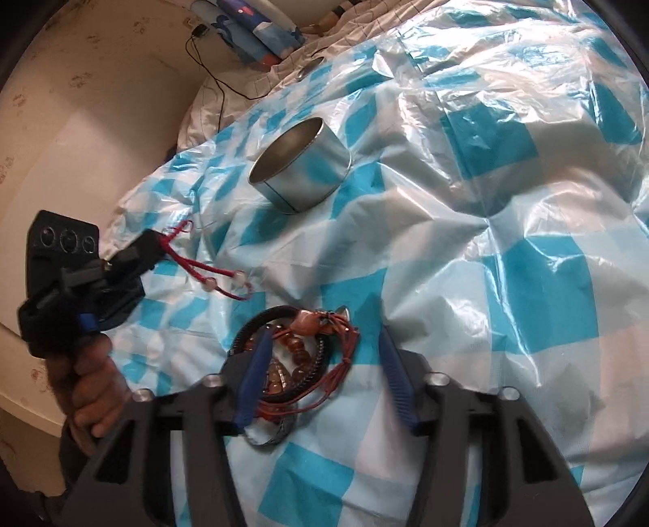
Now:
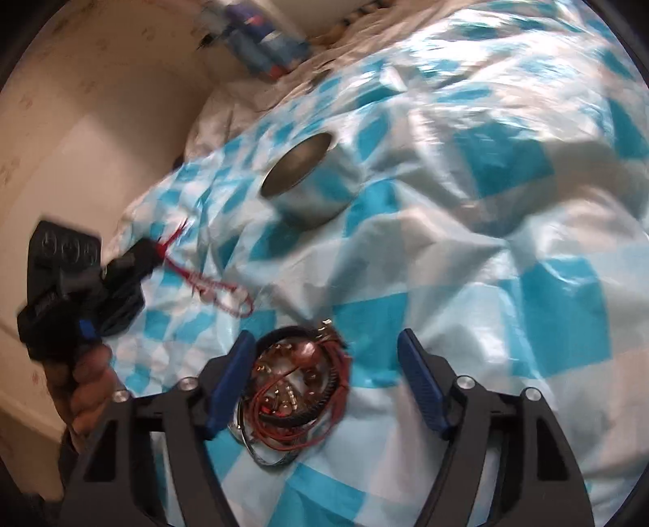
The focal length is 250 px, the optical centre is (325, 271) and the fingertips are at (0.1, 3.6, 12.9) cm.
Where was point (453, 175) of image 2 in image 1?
[438, 157]
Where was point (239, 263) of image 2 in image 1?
[230, 248]
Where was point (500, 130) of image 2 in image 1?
[487, 113]
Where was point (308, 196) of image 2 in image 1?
[297, 180]
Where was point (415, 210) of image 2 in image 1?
[399, 191]
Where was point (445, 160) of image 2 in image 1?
[430, 143]
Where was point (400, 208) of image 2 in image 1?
[385, 189]
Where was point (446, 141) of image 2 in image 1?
[432, 124]
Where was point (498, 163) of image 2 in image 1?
[483, 145]
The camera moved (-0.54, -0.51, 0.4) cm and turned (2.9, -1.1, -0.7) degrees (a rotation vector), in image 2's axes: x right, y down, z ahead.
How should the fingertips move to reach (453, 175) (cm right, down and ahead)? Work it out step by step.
Same point in image 1: (438, 157)
Lens distortion: too large to triangulate
Estimated depth ≈ 13.9 cm
Right of the camera ≈ 8.3 cm
Down from the camera ≈ -6.3 cm
From the fingertips = (right, down, depth) - fingertips = (8.3, -6.3, 13.9) - (0.1, 3.6, 12.9) = (8.2, -9.9, 1.0) cm
Is that point where the fingertips would close? no
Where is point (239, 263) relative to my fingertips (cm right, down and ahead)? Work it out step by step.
Same point in image 1: (230, 248)
Lens distortion: small
Corrected for the turn = (230, 248) rotated by (-2.9, 1.1, 0.7) degrees = (236, 260)
Shift in x = 236 - 239 = -3 px, too small to triangulate
Estimated depth ≈ 26.0 cm
Right of the camera ≈ -9.4 cm
Down from the camera ≈ -0.9 cm
From the fingertips = (right, down, depth) - fingertips = (-9.4, -0.9, 26.0) - (0.1, 3.6, 12.9) = (-9.5, -4.5, 13.1) cm
Is that point where the fingertips would close? no
